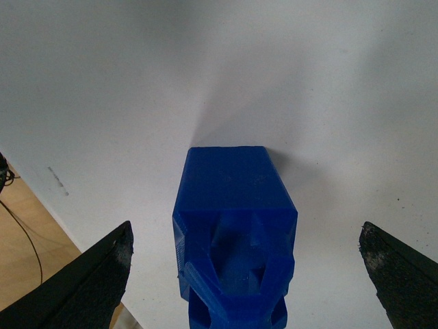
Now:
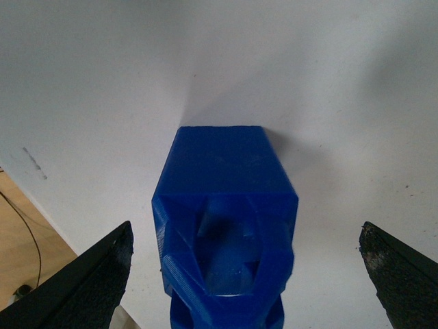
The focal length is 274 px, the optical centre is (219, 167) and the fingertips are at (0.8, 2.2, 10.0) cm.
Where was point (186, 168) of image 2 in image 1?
[199, 186]
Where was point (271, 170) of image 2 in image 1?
[273, 187]
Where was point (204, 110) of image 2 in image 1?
[213, 132]
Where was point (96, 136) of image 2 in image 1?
[115, 156]
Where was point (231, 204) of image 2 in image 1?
[239, 218]
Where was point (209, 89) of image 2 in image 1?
[216, 114]
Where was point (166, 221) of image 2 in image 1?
[185, 232]
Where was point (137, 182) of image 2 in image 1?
[150, 198]
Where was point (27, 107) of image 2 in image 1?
[53, 131]
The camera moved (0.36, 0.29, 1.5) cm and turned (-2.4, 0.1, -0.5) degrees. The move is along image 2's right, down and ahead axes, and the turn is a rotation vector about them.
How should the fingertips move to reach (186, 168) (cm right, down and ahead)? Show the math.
In image 1: (199, 186)
Lens distortion: small, but there's too little parallax to triangulate reliably
Depth ≈ 10.0 cm
Right of the camera = (x − centre x) × depth / focal length = (186 − 219) × 10.0 / 274 = -1.2 cm
Down from the camera = (y − centre y) × depth / focal length = (168 − 167) × 10.0 / 274 = 0.0 cm
Offset = (right, down, depth) − fingertips = (-1.2, 0.0, 10.0) − (0.8, 2.2, 10.0) = (-2.0, -2.2, 0.0) cm
If I closed now, would that point be between the fingertips? no
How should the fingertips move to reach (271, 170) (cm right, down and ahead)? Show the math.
In image 1: (273, 187)
Lens distortion: small
With the camera's turn undone = (273, 187) rotated by (2.4, -0.1, 0.5) degrees = (272, 176)
Shift in y = 176 − 170 = 6 px, too small to triangulate
Depth ≈ 9.8 cm
Right of the camera = (x − centre x) × depth / focal length = (271 − 219) × 9.8 / 274 = 1.9 cm
Down from the camera = (y − centre y) × depth / focal length = (170 − 167) × 9.8 / 274 = 0.1 cm
Offset = (right, down, depth) − fingertips = (1.9, 0.1, 9.8) − (0.8, 2.2, 10.0) = (1.1, -2.1, -0.2) cm
If I closed now, would that point be between the fingertips? no
